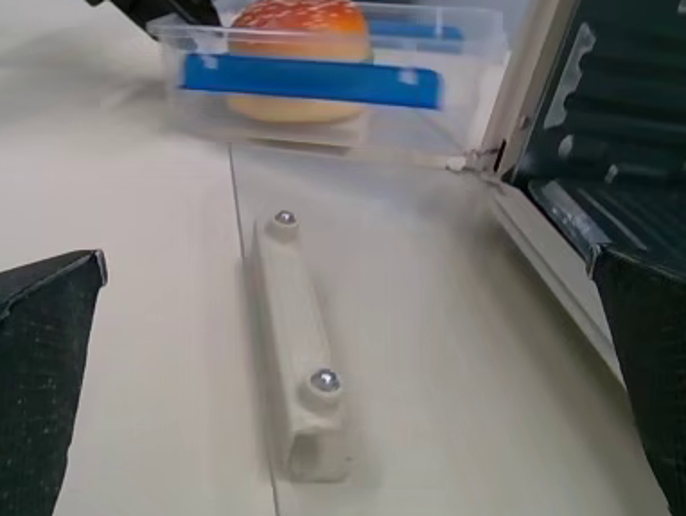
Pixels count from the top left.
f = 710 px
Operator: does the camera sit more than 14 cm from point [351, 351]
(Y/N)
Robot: Y
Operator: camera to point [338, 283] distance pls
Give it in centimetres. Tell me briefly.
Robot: Close to 33.0 cm.
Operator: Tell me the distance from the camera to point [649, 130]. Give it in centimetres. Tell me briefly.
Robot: Looks like 39.1 cm.
